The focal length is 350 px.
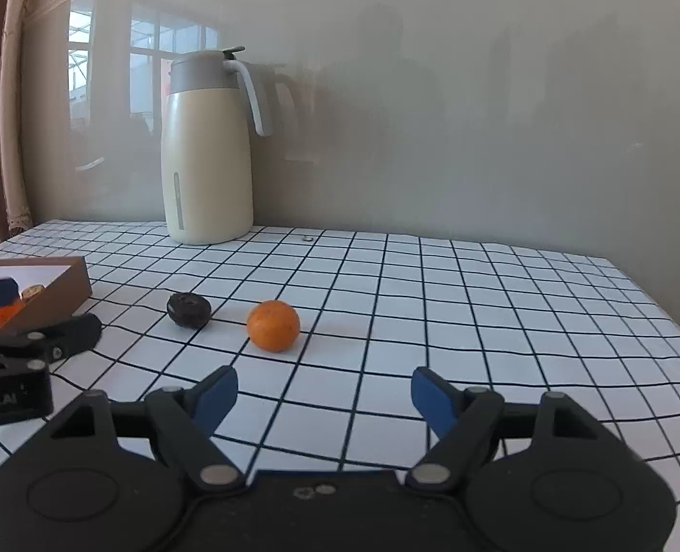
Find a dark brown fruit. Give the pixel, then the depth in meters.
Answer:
(188,310), 0.279 meters

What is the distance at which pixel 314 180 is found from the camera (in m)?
0.531

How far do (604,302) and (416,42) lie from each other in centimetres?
42.3

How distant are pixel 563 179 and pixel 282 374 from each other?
0.490 metres

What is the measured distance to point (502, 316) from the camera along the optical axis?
31.8 cm

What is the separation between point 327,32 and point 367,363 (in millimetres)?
460

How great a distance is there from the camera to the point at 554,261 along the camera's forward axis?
1.491ft

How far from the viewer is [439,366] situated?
0.252m

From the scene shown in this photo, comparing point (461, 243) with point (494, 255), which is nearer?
point (494, 255)

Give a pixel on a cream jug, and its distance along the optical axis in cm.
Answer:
[210, 152], 42.7 cm

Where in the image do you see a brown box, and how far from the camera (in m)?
[58,292], 0.270 m

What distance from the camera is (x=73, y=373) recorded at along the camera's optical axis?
0.217m

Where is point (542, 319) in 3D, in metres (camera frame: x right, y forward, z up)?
(0.200, 0.313, -0.041)

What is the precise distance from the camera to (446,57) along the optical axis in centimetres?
42.7

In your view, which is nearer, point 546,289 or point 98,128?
point 546,289

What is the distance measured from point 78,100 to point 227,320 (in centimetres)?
64.3

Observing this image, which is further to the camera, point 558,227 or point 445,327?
point 558,227

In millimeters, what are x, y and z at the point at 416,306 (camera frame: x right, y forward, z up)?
(72, 334, -29)

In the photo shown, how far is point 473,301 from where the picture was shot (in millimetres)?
345

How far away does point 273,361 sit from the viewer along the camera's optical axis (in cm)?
25.4
